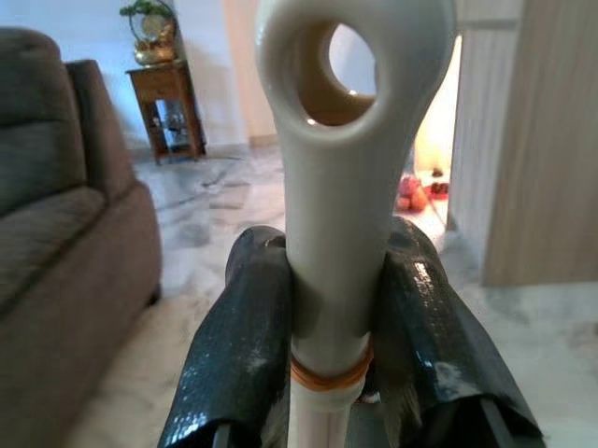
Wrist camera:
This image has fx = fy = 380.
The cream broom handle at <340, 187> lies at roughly 64mm from the camera.
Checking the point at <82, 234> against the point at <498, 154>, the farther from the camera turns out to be the point at <498, 154>.
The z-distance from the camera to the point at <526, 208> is 1119mm.
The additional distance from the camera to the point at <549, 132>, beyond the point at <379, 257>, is 926mm.
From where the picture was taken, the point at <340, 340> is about 88mm away.
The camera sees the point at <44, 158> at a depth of 930mm.
